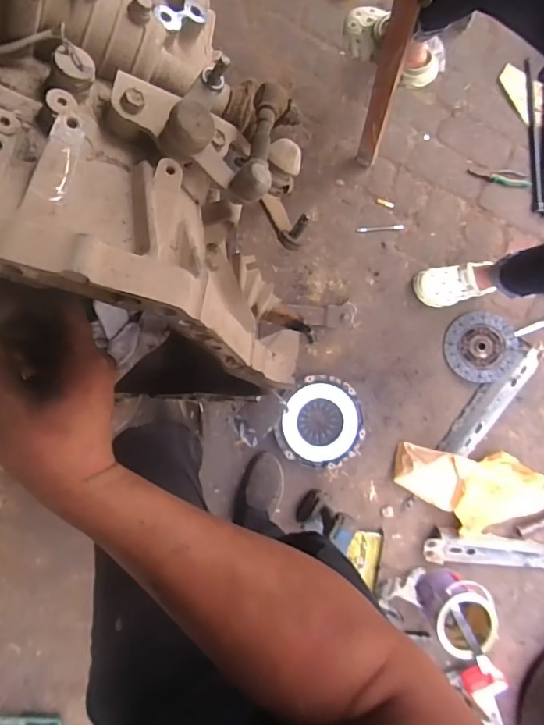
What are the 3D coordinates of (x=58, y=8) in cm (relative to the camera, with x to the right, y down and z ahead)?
(-14.4, -23.9, 30.6)

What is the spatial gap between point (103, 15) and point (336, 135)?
44.84 inches

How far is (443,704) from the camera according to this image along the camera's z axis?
0.991 feet

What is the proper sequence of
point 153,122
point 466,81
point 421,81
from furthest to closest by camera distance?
point 466,81, point 421,81, point 153,122

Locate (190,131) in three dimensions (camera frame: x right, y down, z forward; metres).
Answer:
(-0.054, -0.154, 0.309)

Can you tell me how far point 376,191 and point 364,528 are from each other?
0.961 meters

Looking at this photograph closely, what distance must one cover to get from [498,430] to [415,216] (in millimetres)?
659

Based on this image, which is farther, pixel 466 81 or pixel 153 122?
pixel 466 81

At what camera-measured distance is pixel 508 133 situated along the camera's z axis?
4.315 ft

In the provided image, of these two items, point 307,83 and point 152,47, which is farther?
point 307,83

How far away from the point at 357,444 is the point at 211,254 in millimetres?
1039

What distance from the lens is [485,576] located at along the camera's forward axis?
4.714 ft

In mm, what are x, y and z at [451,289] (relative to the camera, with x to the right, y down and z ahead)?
(490, -202, 1301)

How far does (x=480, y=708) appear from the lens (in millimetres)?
1418

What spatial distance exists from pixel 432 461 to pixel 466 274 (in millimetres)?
506

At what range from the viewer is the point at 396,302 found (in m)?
1.372

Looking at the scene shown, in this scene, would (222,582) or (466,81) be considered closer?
(222,582)

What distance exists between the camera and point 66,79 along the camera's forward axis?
1.022ft

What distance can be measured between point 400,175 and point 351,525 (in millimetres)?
951

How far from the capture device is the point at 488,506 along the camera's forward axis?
1.397m

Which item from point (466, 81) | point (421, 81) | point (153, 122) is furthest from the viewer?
point (466, 81)

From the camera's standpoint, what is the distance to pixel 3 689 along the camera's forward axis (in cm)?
131.3

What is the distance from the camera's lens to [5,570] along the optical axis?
1315 mm
